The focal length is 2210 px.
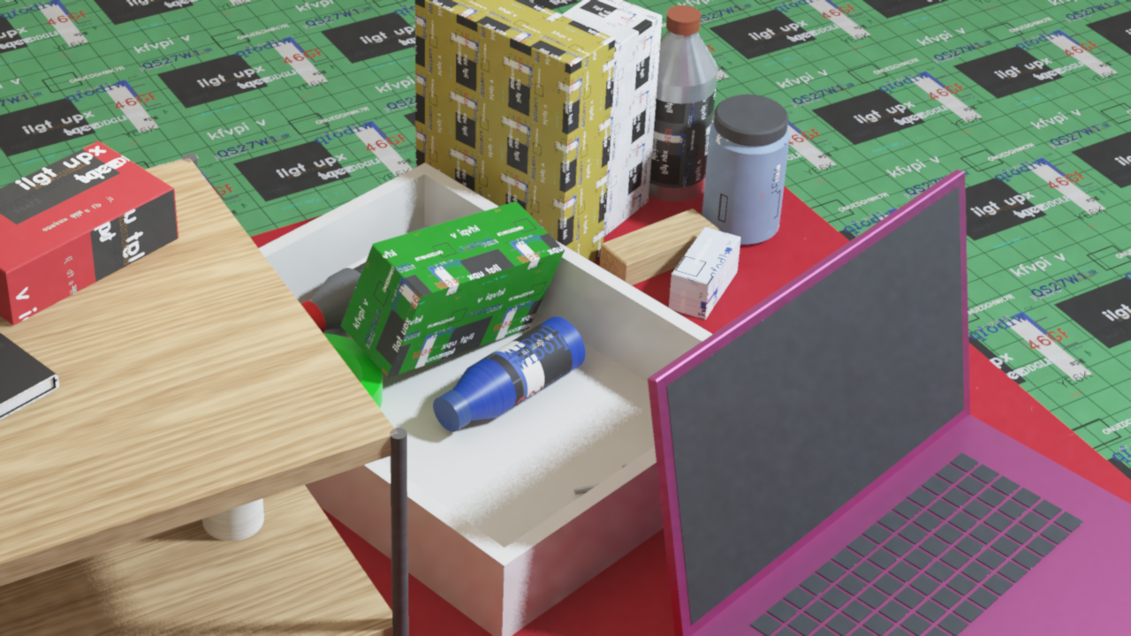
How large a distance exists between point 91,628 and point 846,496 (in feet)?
1.963

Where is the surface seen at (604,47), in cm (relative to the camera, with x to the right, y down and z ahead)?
(3.2, -22.0, 179.2)

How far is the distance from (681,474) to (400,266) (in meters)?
0.325

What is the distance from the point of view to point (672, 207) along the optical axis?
1.998 metres

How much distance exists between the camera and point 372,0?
4162mm

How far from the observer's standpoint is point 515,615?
155.9cm

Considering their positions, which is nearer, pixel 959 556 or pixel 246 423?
pixel 246 423

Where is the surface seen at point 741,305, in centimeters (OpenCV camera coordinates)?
(15.1, -1.1, 188.6)

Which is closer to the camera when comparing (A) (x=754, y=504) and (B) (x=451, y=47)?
(A) (x=754, y=504)

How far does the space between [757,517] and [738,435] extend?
0.079 m

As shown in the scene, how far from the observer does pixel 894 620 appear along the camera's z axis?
1.576m

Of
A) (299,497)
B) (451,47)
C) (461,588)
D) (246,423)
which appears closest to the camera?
(246,423)

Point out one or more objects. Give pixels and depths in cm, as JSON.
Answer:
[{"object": "block", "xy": [652, 247], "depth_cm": 190.2}, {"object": "box", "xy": [518, 109], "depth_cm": 182.6}]

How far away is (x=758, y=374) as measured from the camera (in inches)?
60.22

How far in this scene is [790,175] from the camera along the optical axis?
3.747 metres

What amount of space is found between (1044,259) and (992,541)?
6.583 ft

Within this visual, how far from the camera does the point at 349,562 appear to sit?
4.532 ft

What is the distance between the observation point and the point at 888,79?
400.8 centimetres
